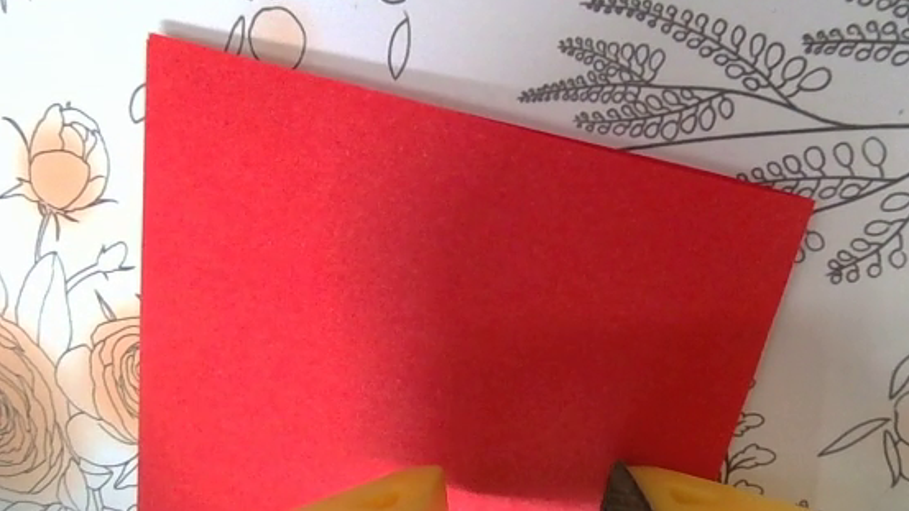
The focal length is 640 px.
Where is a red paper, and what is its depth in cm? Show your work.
Position in the image: (390, 281)
Endpoints: (143, 298), (726, 445)
Apparent size = √((726 − 143)² + (445 − 298)²) = 601 px
True size ≈ 9.4 cm
Depth = focal length × true size / apparent size = 640 × 9.4 / 601 = 10.0 cm
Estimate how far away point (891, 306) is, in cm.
7.6
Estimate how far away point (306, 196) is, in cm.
9.2
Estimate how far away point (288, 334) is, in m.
0.10
